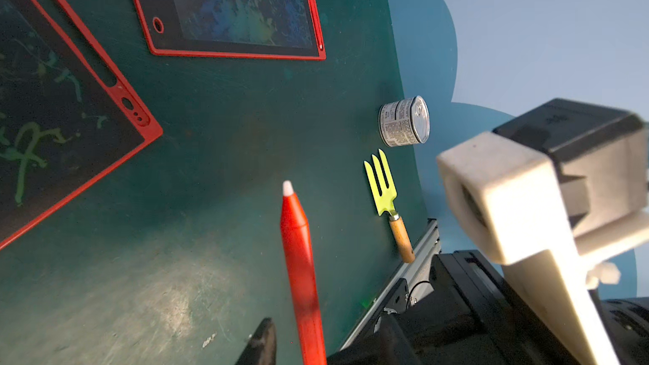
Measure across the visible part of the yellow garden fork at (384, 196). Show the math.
Actual size ≈ 18.3 cm
Edge pixels: (373, 154), (403, 261)
Apparent size = √((403 - 373)² + (261 - 154)²) = 111 px
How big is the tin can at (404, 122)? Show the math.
Actual size ≈ 8.8 cm
Edge pixels: (380, 128), (429, 117)
Apparent size = √((429 - 380)² + (128 - 117)²) = 50 px
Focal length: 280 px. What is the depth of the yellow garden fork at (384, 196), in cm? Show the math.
Distance = focal length × actual size / apparent size = 280 × 18.3 / 111 = 46.2 cm
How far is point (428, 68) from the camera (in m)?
0.567
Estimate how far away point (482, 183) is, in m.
0.075
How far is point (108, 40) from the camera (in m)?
0.193
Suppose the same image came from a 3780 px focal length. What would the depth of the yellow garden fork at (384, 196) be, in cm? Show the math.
Distance = focal length × actual size / apparent size = 3780 × 18.3 / 111 = 623.2 cm
